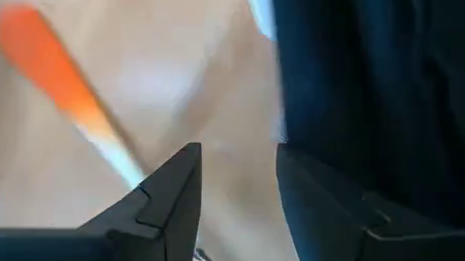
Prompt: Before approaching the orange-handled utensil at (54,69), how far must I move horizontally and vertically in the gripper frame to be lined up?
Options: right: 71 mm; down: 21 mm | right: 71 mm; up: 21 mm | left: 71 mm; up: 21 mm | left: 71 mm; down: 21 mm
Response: left: 71 mm; up: 21 mm

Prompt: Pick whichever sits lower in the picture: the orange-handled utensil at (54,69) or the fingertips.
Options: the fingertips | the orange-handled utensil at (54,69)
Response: the fingertips

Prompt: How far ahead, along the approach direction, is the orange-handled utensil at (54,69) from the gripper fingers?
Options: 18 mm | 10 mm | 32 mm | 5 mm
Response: 32 mm

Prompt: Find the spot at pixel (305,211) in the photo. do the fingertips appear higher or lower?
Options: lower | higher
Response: higher

